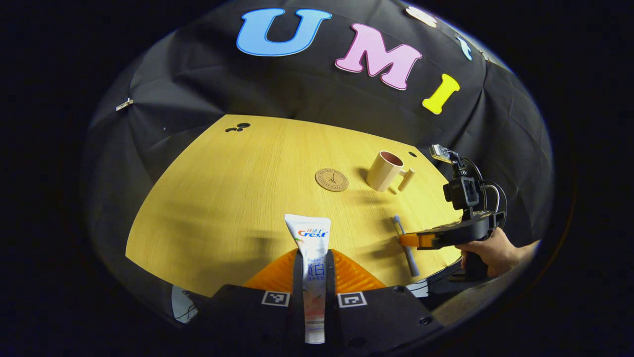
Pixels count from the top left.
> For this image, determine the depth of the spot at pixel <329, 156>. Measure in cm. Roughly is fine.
52 cm
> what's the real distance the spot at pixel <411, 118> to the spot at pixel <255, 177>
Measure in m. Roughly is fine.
0.79 m
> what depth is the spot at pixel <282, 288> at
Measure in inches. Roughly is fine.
3 in
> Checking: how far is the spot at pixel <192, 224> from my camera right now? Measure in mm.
223 mm
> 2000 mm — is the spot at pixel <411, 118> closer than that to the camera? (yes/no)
Yes
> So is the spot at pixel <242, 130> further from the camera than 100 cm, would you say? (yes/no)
No
